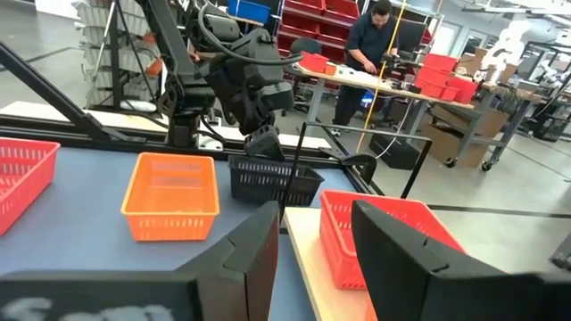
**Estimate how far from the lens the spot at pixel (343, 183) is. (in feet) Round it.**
2 feet.

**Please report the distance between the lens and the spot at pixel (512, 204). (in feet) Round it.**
9 feet.

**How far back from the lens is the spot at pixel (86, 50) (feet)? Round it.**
7 feet.

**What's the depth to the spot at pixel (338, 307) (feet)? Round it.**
1 foot.

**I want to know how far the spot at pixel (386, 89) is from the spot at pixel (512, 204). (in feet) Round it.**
5 feet.

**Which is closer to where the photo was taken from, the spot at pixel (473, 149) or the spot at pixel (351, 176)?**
The spot at pixel (351, 176).

